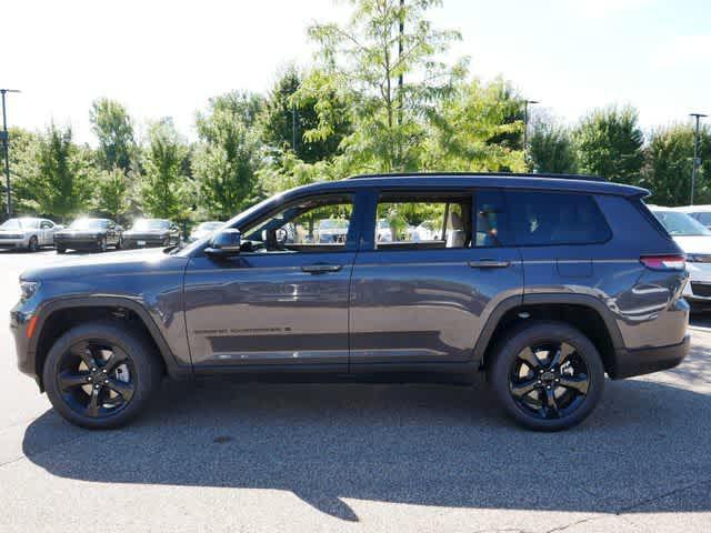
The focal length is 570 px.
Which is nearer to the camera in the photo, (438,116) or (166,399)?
(166,399)

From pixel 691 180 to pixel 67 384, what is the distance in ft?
140

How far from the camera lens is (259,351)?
4.08m

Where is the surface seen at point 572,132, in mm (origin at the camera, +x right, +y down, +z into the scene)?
(14452, -8908, 38125)

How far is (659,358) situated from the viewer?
13.6 feet

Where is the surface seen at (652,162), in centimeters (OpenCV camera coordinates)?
(2063, -721, 3978)

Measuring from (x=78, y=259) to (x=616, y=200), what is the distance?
4.08 m

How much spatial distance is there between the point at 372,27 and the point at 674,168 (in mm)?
36858

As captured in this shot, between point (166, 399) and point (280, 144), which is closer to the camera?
point (166, 399)

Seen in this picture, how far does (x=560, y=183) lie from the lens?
4.27 meters

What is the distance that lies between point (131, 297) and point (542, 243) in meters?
2.96

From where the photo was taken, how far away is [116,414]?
414cm

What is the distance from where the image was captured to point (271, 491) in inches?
127

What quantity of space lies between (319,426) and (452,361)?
1093mm

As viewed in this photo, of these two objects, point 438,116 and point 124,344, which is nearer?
point 124,344

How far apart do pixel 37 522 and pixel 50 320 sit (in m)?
1.66

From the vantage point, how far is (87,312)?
168 inches

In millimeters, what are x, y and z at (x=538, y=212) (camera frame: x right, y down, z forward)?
(1343, -396, 4211)

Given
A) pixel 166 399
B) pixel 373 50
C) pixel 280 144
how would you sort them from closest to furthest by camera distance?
1. pixel 166 399
2. pixel 373 50
3. pixel 280 144

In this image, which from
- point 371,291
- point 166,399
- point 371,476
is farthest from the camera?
point 166,399

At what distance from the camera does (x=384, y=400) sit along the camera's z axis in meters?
4.85

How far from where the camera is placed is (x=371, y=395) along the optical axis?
4957 millimetres

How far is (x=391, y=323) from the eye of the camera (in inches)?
159
